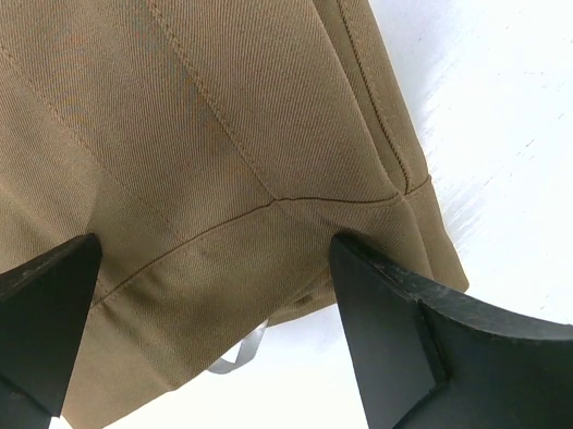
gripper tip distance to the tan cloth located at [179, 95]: 0.05m
